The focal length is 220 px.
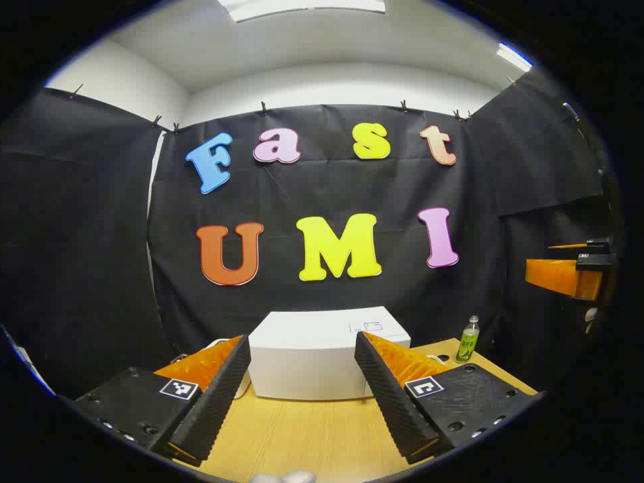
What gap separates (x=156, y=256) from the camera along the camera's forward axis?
76.0 centimetres

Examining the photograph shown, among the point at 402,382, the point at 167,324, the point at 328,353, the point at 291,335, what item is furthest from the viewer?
the point at 167,324

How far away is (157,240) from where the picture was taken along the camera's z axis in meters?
0.770

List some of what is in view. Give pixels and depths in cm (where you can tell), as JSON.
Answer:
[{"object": "wooden table", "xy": [294, 436]}, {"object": "green drink bottle", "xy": [468, 339], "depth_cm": 49.1}, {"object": "white microwave oven", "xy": [318, 362], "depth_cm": 40.7}]

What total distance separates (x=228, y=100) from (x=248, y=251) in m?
1.322

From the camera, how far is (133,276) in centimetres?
64.3

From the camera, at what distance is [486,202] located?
79.5 cm

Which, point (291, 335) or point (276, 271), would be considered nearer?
point (291, 335)

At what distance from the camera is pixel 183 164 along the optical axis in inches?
32.79

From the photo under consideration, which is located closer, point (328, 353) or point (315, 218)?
point (328, 353)

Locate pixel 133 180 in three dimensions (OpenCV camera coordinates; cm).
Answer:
(-84.4, -32.7, 64.9)

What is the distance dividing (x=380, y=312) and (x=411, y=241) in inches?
15.93

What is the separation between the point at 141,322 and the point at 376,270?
42.14 inches

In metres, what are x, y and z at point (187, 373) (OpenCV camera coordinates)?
(-0.068, 0.079, 0.074)

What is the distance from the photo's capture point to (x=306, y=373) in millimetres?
409

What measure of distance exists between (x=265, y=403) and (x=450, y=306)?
2.847 ft

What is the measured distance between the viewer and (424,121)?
3.079 feet

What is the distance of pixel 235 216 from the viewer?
84.6 cm
